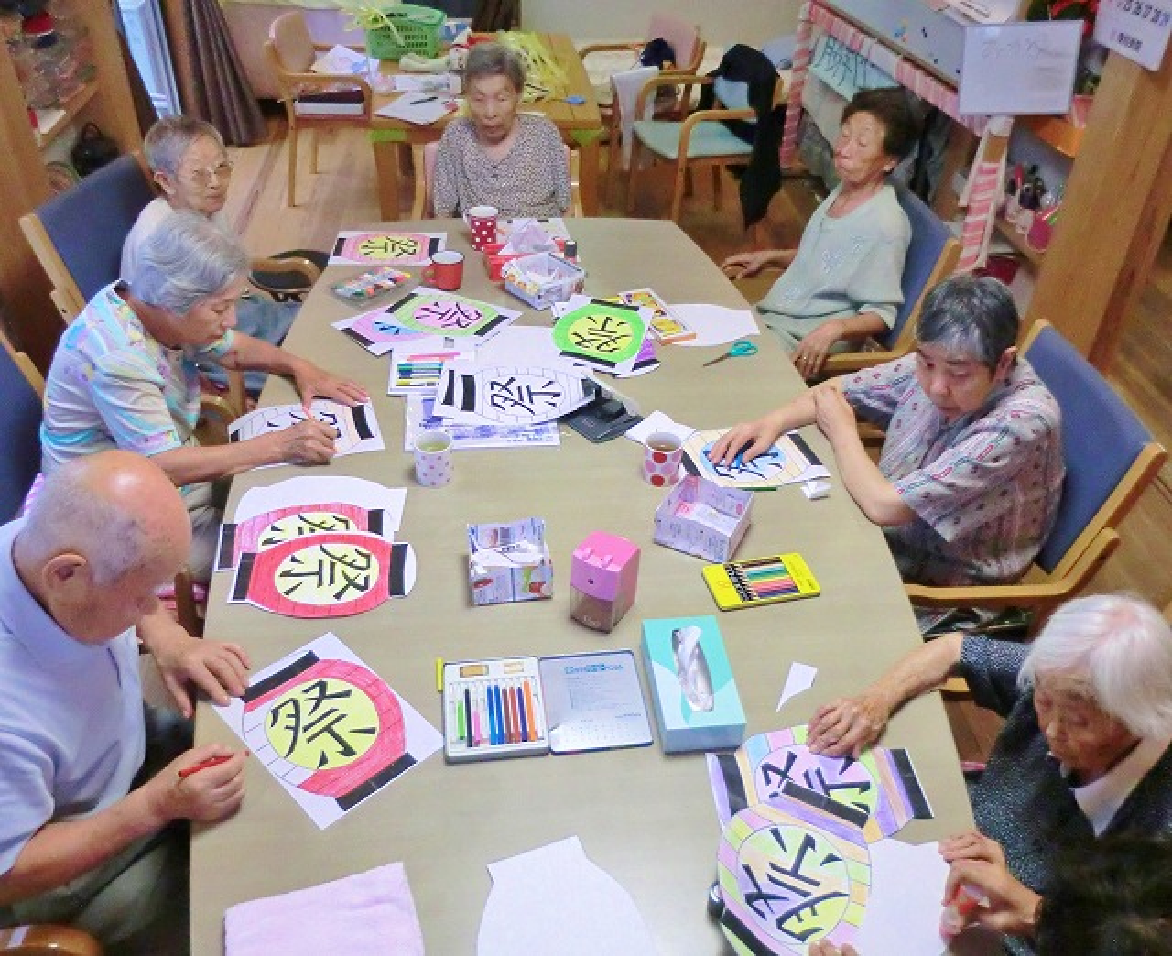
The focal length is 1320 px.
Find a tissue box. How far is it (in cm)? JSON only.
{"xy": [691, 684], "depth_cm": 203.1}
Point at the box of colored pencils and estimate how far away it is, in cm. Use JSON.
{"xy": [760, 581], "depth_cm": 224.3}
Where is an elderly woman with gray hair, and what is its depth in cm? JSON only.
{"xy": [162, 380], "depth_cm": 253.1}
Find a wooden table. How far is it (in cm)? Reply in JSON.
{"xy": [440, 621], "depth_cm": 215.0}
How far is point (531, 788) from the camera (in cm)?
191.9
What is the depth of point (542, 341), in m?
2.907
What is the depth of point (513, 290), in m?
3.106
